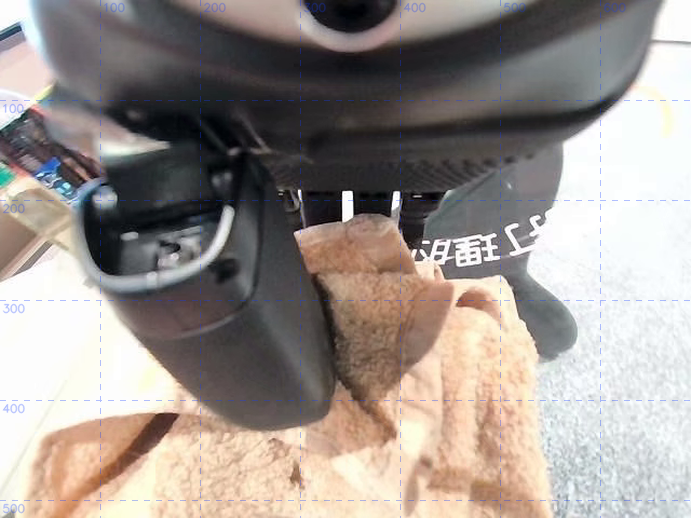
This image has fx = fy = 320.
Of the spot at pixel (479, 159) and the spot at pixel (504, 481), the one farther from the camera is the spot at pixel (504, 481).
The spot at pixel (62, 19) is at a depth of 4.2 centimeters.
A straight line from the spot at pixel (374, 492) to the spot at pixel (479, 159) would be 8.5 centimeters long.
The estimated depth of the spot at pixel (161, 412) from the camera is 9.2 centimeters.
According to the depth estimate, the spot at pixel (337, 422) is 9.0 centimeters from the camera.
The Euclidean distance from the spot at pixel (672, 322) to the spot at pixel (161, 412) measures 63.1 centimeters.
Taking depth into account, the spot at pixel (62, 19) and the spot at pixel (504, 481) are 12.3 centimeters apart.
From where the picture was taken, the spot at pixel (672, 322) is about 45.5 centimeters away.
